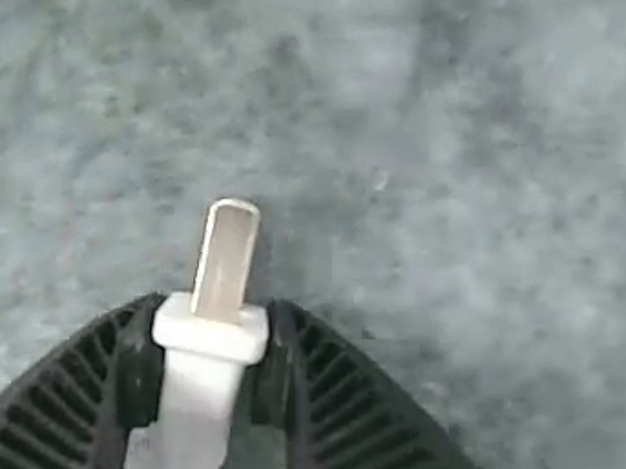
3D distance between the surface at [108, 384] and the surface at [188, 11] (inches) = 2
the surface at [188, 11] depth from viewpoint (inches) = 5
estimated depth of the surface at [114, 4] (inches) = 5
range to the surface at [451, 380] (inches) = 5
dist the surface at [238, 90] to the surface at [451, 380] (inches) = 2
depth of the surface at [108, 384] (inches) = 4
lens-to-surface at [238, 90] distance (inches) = 5
